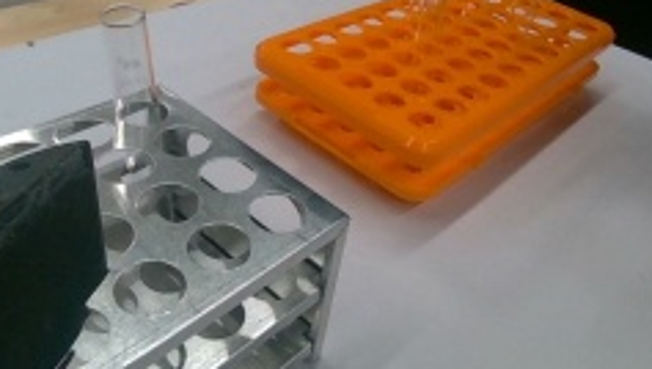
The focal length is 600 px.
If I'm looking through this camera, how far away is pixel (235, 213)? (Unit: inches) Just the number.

7.2

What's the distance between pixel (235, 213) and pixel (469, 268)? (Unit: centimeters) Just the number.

14.1

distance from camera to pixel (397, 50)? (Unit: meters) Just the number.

0.343

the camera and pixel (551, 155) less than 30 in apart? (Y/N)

Y

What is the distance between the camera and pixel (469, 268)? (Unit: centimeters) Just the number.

28.4

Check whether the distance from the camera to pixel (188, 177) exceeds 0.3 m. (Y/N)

N

